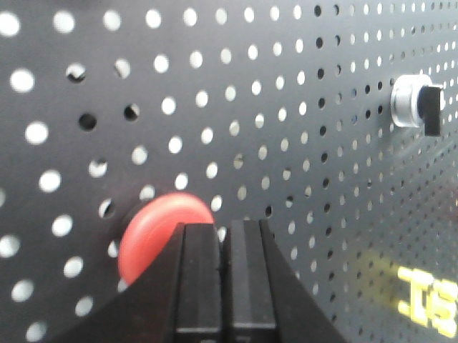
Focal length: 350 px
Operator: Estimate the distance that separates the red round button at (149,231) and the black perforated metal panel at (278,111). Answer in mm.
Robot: They're about 89 millimeters apart.
